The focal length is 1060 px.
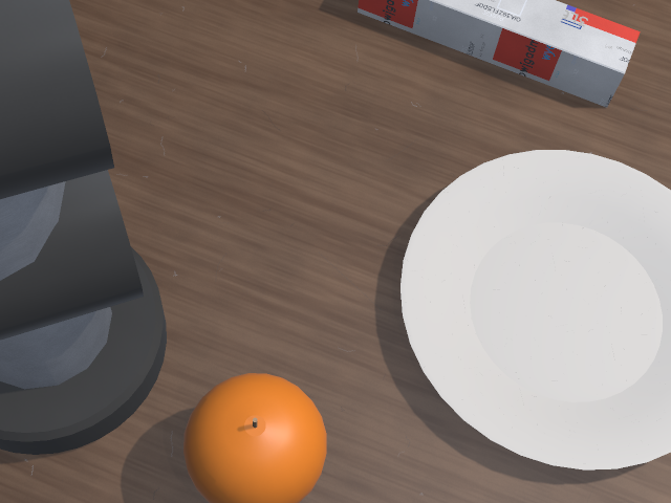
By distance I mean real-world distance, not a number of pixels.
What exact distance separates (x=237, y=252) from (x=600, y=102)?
0.929 ft

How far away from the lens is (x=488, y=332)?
67.1 centimetres

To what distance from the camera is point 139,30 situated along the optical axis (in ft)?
2.502

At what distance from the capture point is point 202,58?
2.479ft

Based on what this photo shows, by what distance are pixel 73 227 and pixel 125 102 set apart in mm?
282

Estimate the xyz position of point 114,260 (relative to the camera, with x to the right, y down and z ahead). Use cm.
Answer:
(-10.1, 0.4, 48.3)

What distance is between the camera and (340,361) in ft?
2.167

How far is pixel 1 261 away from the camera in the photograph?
0.452 m

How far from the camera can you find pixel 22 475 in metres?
0.617

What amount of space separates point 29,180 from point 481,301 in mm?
377

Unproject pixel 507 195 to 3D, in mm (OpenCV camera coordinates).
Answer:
(116, -38, 707)

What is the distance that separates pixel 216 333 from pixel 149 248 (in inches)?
2.92

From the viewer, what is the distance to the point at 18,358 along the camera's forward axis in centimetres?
56.2

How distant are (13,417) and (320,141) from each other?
276 millimetres

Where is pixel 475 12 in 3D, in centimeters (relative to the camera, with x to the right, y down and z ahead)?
(9.8, -16.7, 73.5)

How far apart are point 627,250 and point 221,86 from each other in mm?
302

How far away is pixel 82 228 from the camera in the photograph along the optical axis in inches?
18.58

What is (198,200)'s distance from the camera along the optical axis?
704 mm
